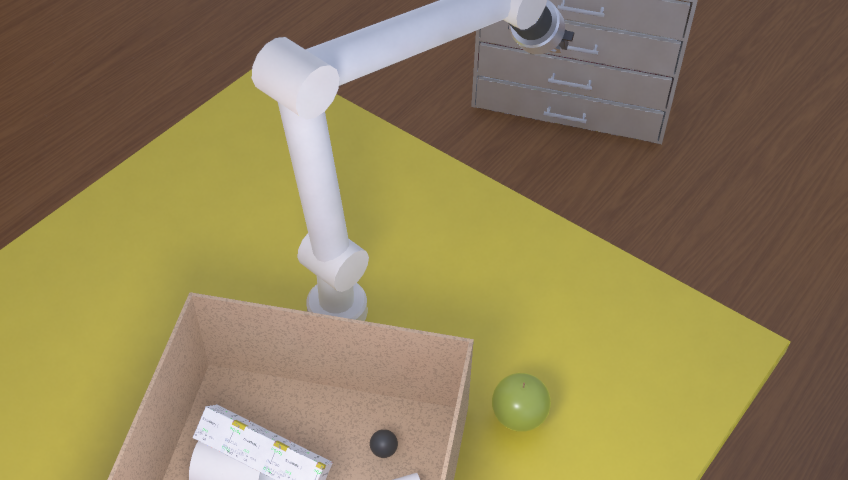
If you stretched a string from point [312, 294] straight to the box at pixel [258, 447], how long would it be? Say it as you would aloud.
One foot.
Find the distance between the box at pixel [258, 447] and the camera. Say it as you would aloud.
Four feet.
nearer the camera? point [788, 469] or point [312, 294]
Point [312, 294].
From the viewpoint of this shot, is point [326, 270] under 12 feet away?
Yes.
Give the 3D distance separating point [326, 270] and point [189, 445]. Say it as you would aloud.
One foot.
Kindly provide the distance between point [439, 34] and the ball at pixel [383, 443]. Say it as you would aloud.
Two feet.
